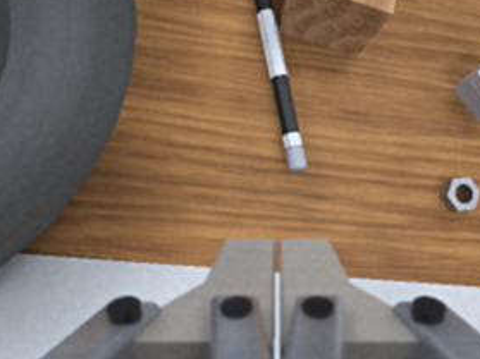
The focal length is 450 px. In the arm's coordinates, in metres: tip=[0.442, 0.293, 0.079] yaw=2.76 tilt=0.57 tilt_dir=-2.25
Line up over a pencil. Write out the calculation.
Pencil: at (277, 67)
Where the gripper would land: (229, 269)
Offset right in the picture: about 0.021 m
Offset up in the picture: about 0.096 m
Picture right, in the arm's axes = (cos(yaw), sin(yaw)) = (cos(2.76), sin(2.76)) = (-0.928, 0.372)
Picture up, in the arm's axes = (-sin(yaw), cos(yaw)) = (-0.372, -0.928)
Move = offset right * picture right + offset up * picture up = 0.021 * (-0.928, 0.372) + 0.096 * (-0.372, -0.928) = (-0.055, -0.081) m
Target = tip + move = (0.442, 0.293) + (-0.055, -0.081) = (0.387, 0.212) m
Length of the move = sqrt((-0.055)^2 + (-0.081)^2) = 0.098 m
Lined up before moving (within 0.02 m)? 0.098 >= 0.02, so no
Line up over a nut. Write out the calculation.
Nut: at (467, 189)
Where the gripper would land: (229, 269)
Offset right in the picture: about 0.120 m
Offset up in the picture: about 0.039 m
Picture right, in the arm's axes = (cos(yaw), sin(yaw)) = (cos(2.76), sin(2.76)) = (-0.928, 0.372)
Picture up, in the arm's axes = (-sin(yaw), cos(yaw)) = (-0.372, -0.928)
Move = offset right * picture right + offset up * picture up = 0.120 * (-0.928, 0.372) + 0.039 * (-0.372, -0.928) = (-0.126, 0.008) m
Target = tip + move = (0.442, 0.293) + (-0.126, 0.008) = (0.316, 0.301) m
Length of the move = sqrt((-0.126)^2 + 0.008^2) = 0.126 m
Lined up before moving (within 0.02 m)? 0.126 >= 0.02, so no
